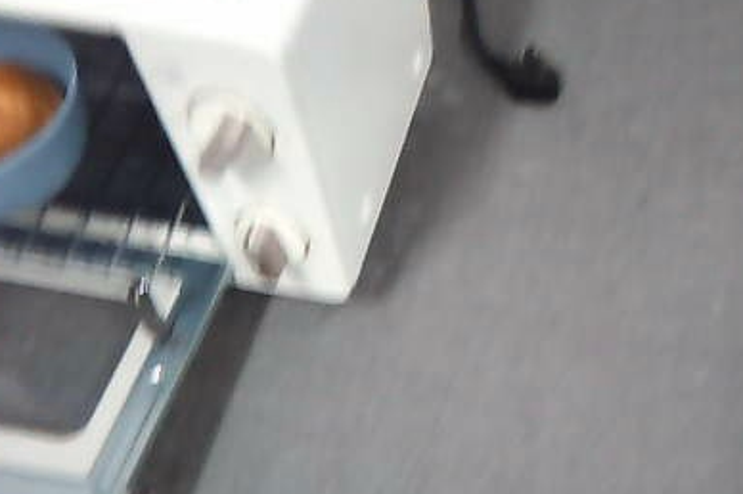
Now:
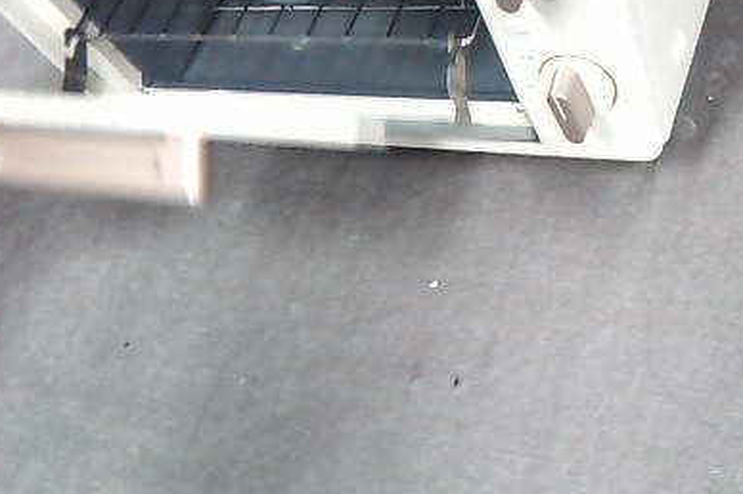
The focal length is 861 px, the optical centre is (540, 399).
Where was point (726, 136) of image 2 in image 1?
[410, 283]
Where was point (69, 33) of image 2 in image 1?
out of view
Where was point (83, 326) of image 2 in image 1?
out of view
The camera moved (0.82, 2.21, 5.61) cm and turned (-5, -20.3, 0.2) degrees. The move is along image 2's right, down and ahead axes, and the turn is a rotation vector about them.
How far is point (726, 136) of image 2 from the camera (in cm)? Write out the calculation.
Same point in image 1: (410, 283)
Lens distortion: small
Corrected for the turn = (410, 283) rotated by (5, 20.3, -0.2) degrees = (719, 203)
Disparity in y = 203 − 136 = 67 px
Pixels from centre = 203 − 399 = -196 px
Depth = (focal length × move down − pixels from centre × move ahead) / disparity = (861 × 2.21 − (-196) × 5.61) / 67 = (1902.81 − (-1099.56)) / 67 = 3002.37 / 67 = 44.8 cm
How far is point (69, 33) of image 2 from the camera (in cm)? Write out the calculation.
Same point in image 1: out of view, so can't triangulate
Depth ≈ 46.5 cm
